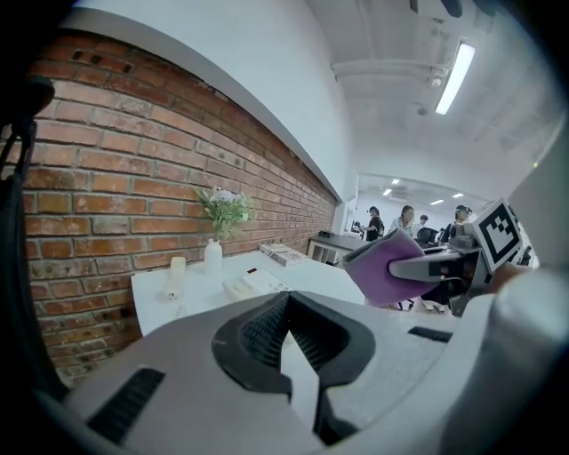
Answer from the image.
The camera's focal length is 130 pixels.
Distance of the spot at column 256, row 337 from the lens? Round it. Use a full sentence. The range from the camera to the spot at column 256, row 337 is 6 cm.
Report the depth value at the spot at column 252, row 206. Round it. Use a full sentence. The distance from the camera to the spot at column 252, row 206 is 71 cm.
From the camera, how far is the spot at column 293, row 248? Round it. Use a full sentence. From where the picture was taken, the spot at column 293, row 248 is about 128 cm away.
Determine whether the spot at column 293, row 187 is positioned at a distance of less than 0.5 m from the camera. no
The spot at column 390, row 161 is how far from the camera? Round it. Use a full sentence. The depth of the spot at column 390, row 161 is 212 cm.
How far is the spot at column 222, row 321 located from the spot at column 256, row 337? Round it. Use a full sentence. Taking depth into account, the spot at column 222, row 321 and the spot at column 256, row 337 are 2 cm apart.
